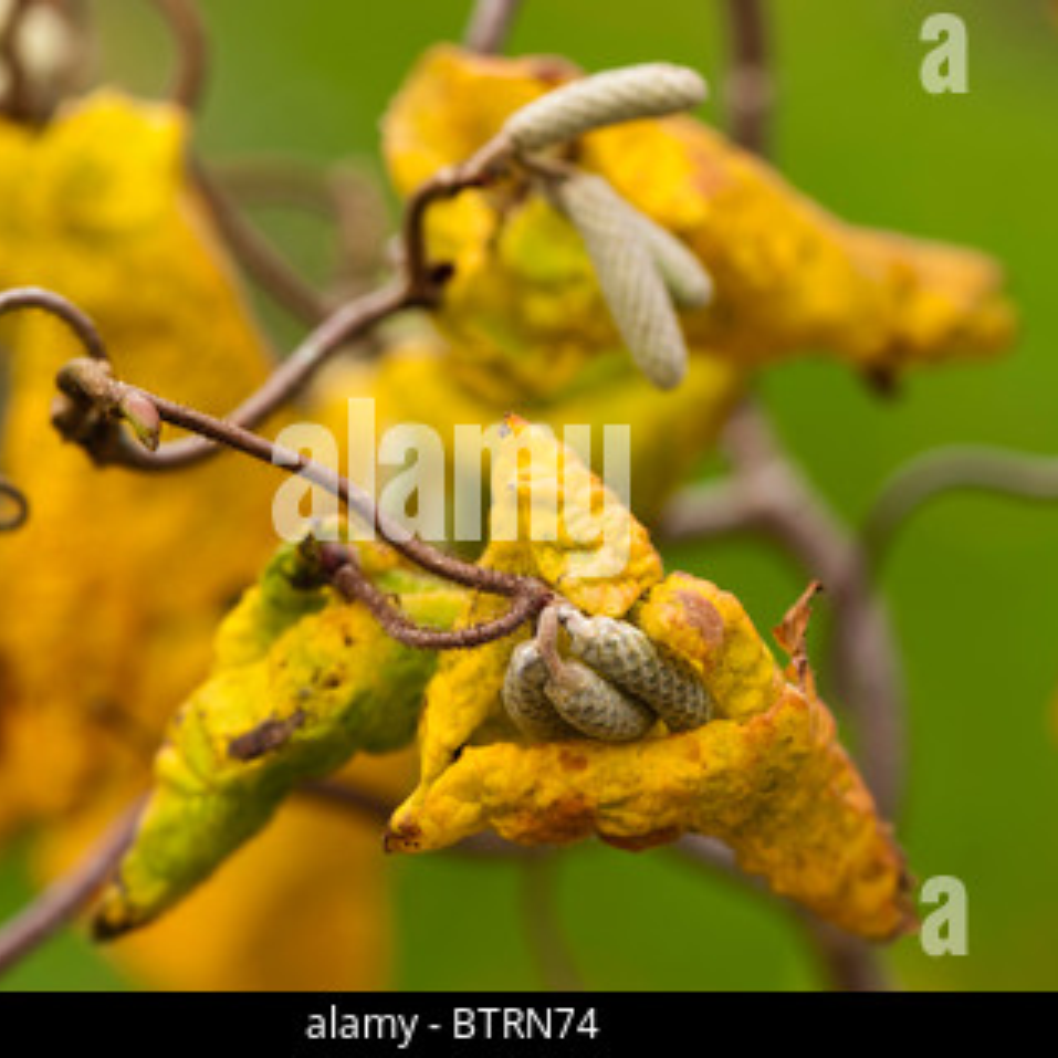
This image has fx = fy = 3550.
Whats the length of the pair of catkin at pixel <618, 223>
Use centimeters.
Physically, the pair of catkin at pixel <618, 223> is about 2.5 cm in length.

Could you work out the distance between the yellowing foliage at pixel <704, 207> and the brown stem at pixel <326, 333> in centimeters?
The distance separating the yellowing foliage at pixel <704, 207> and the brown stem at pixel <326, 333> is roughly 3.3 cm.

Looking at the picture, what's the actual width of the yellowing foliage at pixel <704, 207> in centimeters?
The true width of the yellowing foliage at pixel <704, 207> is 2.5 cm.

